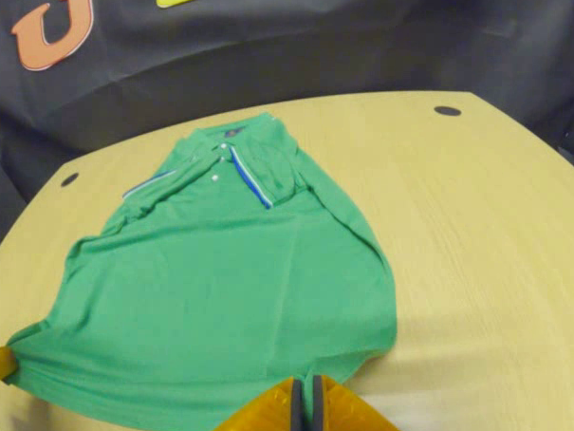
Is it more than 6.5in from the camera to the point at [283, 423]? -> no
what is distance of the point at [415, 128] to the camera
[inches] Answer in a sentence. -> The point at [415, 128] appears at a camera distance of 18.7in.
Distance of the point at [112, 186] from the lens (inches)? Answer in a sentence. -> The z-distance from the camera to the point at [112, 186] is 19.7in.
What's the as-the-crow-flies distance from the point at [501, 269] to the point at [105, 353] (inches)? Answer in a sentence. -> From the point at [501, 269] to the point at [105, 353] it is 15.5in.
Which is farther out, the point at [537, 359] or the point at [501, 269]? Answer in a sentence. -> Between the point at [501, 269] and the point at [537, 359], the one that lies farther from the camera is the point at [501, 269].
